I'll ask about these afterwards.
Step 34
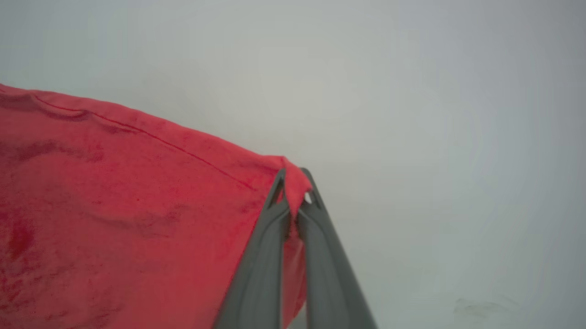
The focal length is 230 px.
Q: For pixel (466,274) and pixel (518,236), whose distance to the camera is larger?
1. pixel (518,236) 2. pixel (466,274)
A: 2
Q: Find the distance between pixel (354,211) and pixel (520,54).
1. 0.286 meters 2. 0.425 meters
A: 1
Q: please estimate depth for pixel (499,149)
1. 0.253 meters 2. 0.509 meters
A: 1
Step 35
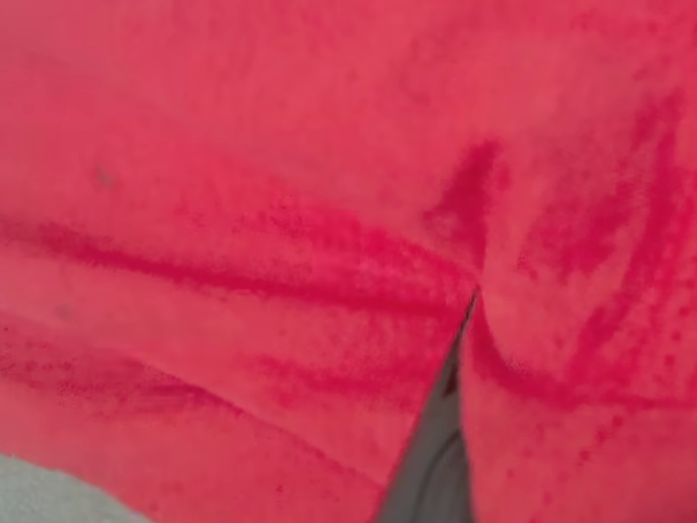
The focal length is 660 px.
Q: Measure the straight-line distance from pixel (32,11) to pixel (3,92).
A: 0.027 meters.
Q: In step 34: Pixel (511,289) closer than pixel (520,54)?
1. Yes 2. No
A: 2
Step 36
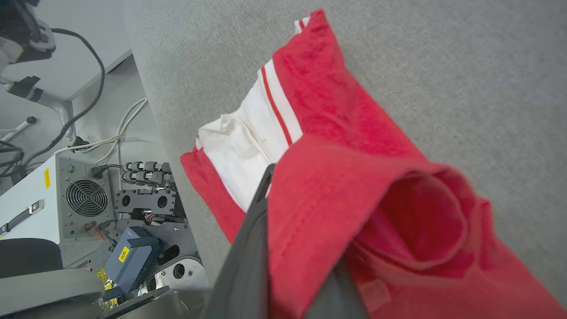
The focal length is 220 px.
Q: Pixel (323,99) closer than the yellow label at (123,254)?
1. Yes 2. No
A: 1
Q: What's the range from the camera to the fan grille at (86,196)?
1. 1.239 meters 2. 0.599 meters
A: 2
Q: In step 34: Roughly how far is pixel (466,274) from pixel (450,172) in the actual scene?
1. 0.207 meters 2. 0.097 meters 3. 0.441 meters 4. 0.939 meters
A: 1
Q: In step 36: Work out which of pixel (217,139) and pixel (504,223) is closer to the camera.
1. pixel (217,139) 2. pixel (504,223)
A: 2
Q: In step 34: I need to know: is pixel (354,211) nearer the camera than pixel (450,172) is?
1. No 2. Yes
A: 1
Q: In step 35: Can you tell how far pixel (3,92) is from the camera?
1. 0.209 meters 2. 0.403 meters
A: 1
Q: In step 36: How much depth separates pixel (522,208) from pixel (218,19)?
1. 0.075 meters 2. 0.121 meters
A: 2
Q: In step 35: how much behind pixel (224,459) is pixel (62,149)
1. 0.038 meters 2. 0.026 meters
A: 1
